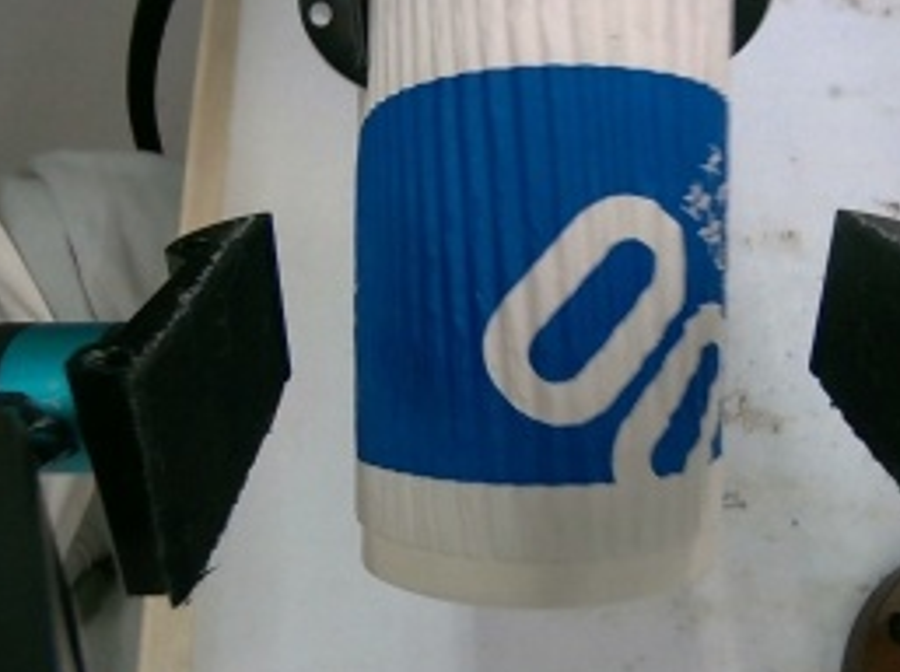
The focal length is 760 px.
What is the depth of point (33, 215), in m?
0.350
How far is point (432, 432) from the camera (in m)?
0.108
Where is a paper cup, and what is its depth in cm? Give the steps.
Location: (544, 169)
Edges: (360, 236), (724, 248)
Span in pixels = sqrt((724 - 360)^2 + (248 - 236)^2) = 364 px
Physical span ≈ 5.4 cm
Distance = focal length * physical span / span in pixels = 760 * 5.4 / 364 = 11.3 cm
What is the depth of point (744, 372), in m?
0.262
